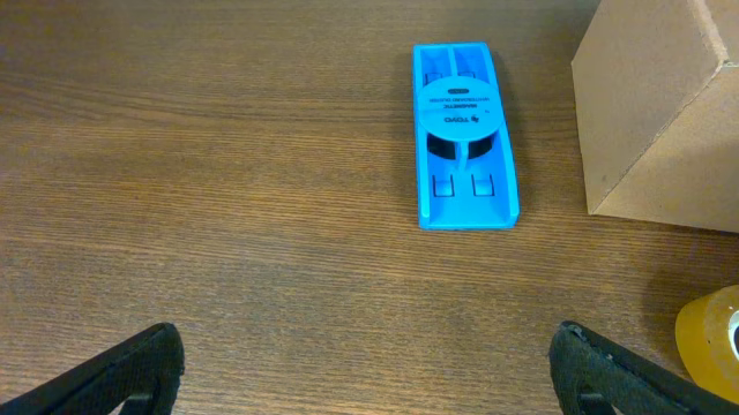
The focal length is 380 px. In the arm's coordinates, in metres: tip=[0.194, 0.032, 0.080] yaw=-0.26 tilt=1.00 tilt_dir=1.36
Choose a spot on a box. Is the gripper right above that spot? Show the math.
Box: at (655, 63)
Going straight down, the gripper lands at: (382, 383)
Offset right in the image ≈ 0.127 m
Offset up in the image ≈ 0.123 m
Image right, in the arm's axes = (cos(yaw), sin(yaw)) = (cos(-0.26), sin(-0.26)) = (0.966, -0.257)
Image up, in the arm's axes = (-sin(yaw), cos(yaw)) = (0.257, 0.966)
Move = offset right · image right + offset up · image up = 0.127 · (0.966, -0.257) + 0.123 · (0.257, 0.966) = (0.154, 0.086) m
New position = tip + move = (0.194, 0.032) + (0.154, 0.086) = (0.348, 0.118) m
Distance to move = √(0.154² + 0.086²) = 0.176 m
Lined up (within 0.02 m)? 0.176 ≥ 0.02, so no
